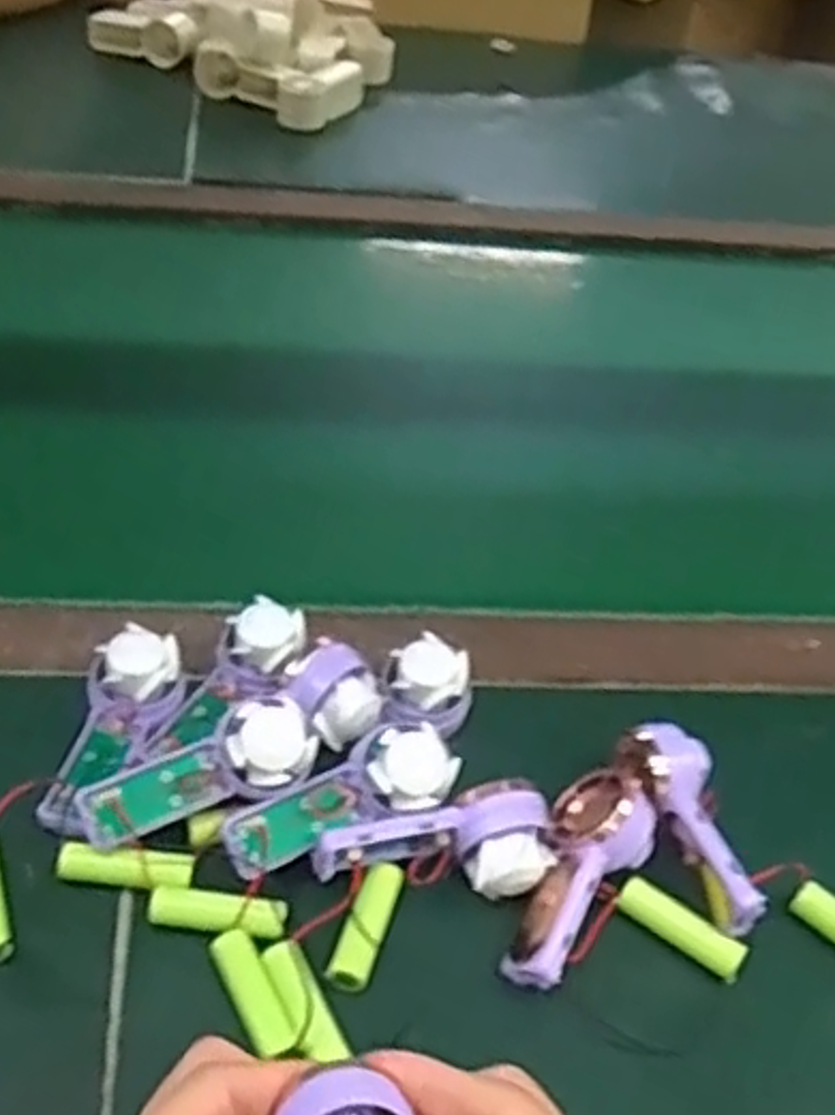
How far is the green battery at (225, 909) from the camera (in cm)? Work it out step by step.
Opposite edges: (147, 903), (286, 923)
Physical span ≈ 5.3 cm
Span in pixels = √((286 − 147)² + (923 − 903)²) = 140 px
Focal length ≈ 1240 px
Depth = focal length × physical span ÷ span in pixels = 1240 × 5.3 ÷ 140 = 46.9 cm
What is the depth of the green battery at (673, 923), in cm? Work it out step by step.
Opposite edges: (620, 888), (740, 968)
Physical span ≈ 5.7 cm
Span in pixels = √((740 − 620)² + (968 − 888)²) = 144 px
Depth = focal length × physical span ÷ span in pixels = 1240 × 5.7 ÷ 144 = 49.1 cm
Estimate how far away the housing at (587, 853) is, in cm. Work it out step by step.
Opposite edges: (621, 769), (547, 989)
Physical span ≈ 9.0 cm
Span in pixels = √((621 − 547)² + (989 − 769)²) = 232 px
Depth = focal length × physical span ÷ span in pixels = 1240 × 9.0 ÷ 232 = 48.1 cm
